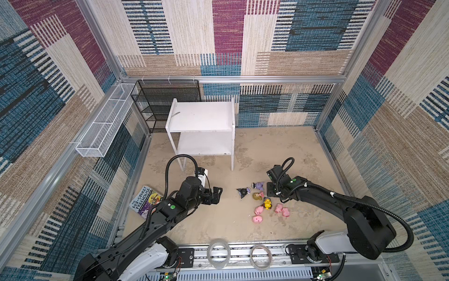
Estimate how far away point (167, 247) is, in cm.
64.3
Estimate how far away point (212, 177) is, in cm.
104.3
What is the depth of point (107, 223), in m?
0.84
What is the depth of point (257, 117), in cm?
121.5
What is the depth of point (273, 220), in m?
0.85
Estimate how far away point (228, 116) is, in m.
0.81
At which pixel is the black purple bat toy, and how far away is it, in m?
(243, 191), 0.917 m
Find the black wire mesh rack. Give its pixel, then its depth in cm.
(154, 101), 109.7 cm
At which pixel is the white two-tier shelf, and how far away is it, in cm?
(214, 129), 76.5 cm
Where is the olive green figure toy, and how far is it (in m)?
(256, 195), 0.894 m
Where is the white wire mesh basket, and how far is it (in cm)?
(101, 131), 75.5 cm
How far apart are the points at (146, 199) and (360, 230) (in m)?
0.87
